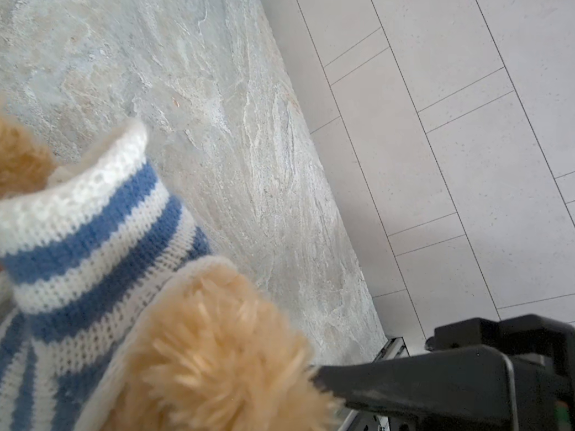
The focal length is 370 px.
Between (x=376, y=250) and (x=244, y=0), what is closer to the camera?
(x=244, y=0)

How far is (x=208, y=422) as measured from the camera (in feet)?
0.242

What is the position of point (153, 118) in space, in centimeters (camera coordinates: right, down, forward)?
(-14.7, -9.7, 38.3)

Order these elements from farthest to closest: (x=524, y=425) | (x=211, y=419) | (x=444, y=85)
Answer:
(x=444, y=85)
(x=524, y=425)
(x=211, y=419)

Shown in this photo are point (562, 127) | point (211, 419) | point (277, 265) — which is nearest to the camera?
point (211, 419)

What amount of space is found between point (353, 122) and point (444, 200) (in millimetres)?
211

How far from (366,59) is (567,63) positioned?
0.950 feet

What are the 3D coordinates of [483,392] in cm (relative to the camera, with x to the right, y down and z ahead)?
(5.6, 4.9, 11.6)

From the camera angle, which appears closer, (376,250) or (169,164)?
(169,164)

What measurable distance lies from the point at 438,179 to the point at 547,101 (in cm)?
17.6

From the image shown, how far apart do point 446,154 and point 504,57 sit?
0.503ft

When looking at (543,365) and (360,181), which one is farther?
(360,181)

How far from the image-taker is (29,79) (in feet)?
0.915

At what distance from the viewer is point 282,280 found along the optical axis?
48.5 centimetres

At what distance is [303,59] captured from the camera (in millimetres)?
773

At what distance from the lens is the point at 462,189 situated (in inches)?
26.63

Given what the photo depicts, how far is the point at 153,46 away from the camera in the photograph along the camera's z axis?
423mm

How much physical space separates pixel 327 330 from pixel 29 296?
0.489m

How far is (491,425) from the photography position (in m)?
0.116

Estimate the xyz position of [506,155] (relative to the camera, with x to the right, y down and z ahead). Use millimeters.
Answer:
(339, -87, 643)

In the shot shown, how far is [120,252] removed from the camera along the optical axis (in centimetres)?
8.9

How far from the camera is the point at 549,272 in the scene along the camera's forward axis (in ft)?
2.092
